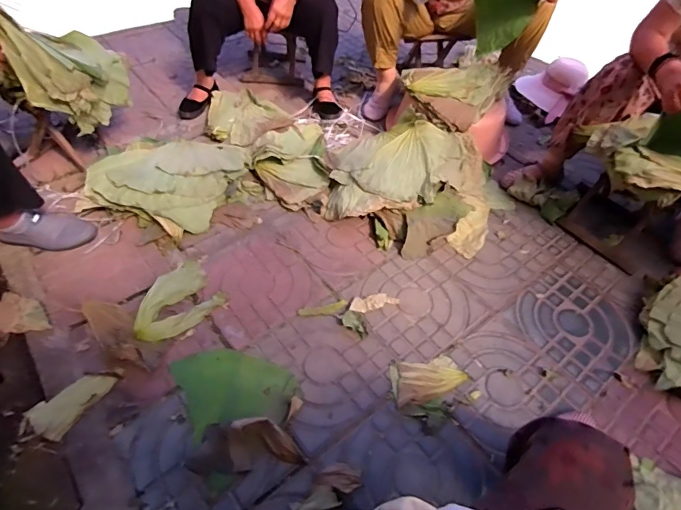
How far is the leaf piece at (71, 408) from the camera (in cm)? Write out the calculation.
Edges: (23, 440), (116, 373)
Actual size ≈ 25.5 cm
Size in pixels = sqrt((116 - 23)^2 + (440 - 373)^2) = 115 px
Focal length ≈ 420 px
Depth = focal length * actual size / size in pixels = 420 * 25.5 / 115 = 93.1 cm
